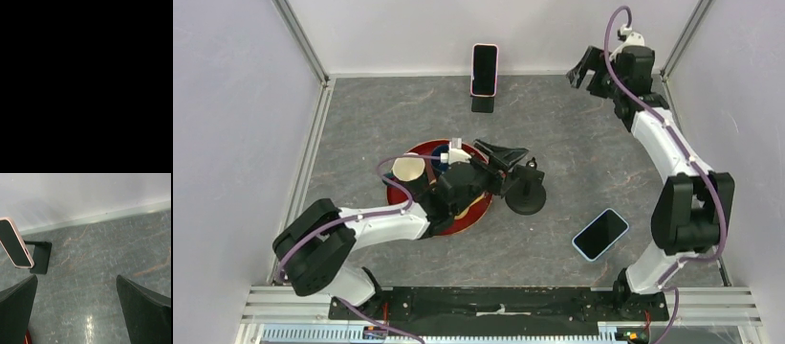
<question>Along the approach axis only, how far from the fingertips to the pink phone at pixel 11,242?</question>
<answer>19.3 cm.</answer>
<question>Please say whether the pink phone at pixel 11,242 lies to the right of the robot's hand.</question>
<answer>No.</answer>
